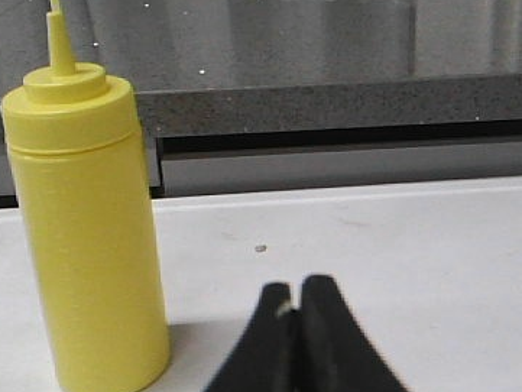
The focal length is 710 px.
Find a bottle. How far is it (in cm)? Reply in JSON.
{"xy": [75, 148], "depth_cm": 32.7}
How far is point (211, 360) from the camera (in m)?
0.414
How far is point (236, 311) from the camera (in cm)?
45.8
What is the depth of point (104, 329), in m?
0.369
